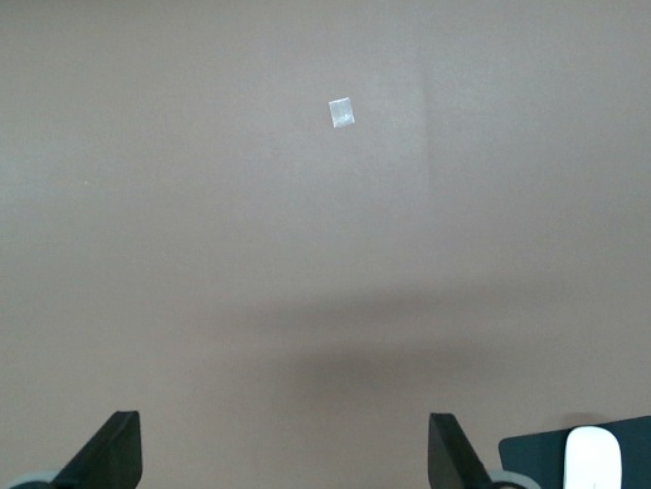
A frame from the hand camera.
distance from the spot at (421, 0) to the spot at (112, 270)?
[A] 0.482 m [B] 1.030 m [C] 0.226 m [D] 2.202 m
[A]
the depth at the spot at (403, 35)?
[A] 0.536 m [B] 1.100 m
[A]
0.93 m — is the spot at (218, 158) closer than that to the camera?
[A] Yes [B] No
[A]
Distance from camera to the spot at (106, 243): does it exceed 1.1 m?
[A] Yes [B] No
[B]
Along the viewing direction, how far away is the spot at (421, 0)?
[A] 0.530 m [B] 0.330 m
[A]
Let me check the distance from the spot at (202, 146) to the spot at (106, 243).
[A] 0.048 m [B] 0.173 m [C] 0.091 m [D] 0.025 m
[B]
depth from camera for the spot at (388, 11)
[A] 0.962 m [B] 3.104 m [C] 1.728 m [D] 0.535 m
[D]
